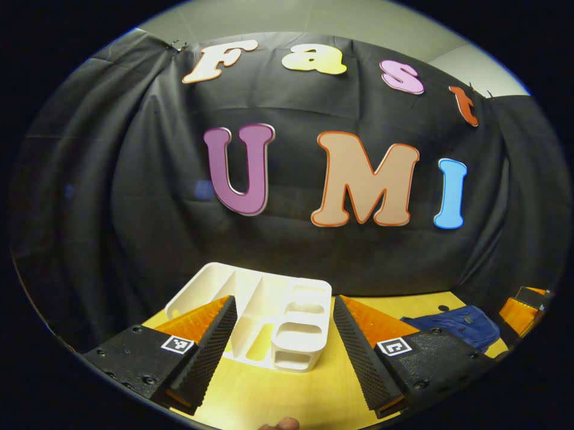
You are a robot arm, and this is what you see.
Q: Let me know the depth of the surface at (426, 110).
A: Its depth is about 47.5 centimeters.
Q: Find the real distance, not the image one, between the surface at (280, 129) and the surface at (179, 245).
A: I'd say 63.3 centimeters.
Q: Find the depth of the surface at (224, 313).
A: About 11.7 centimeters from the camera.
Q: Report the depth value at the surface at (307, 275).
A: The depth is 70.5 centimeters.
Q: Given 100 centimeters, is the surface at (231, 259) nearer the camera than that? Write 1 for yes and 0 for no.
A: 1
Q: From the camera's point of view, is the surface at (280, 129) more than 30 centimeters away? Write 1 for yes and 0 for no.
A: 1
